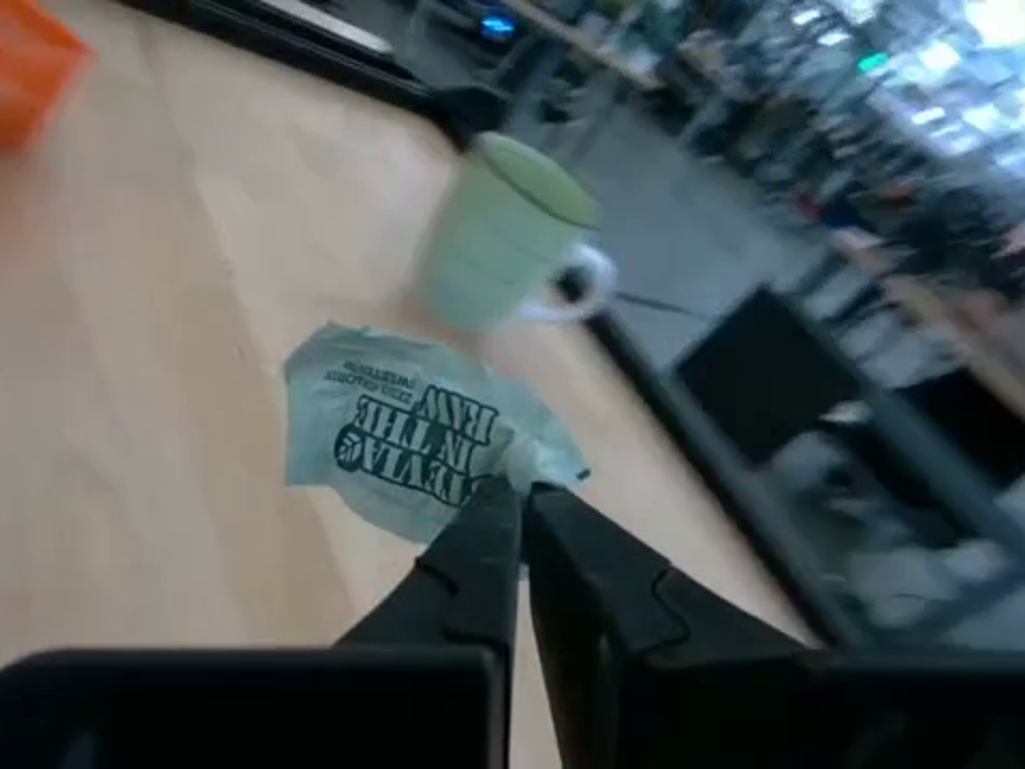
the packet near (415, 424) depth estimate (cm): 12.3
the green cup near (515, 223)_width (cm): 11.8
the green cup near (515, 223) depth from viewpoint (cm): 38.5
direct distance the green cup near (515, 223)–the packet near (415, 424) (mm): 283
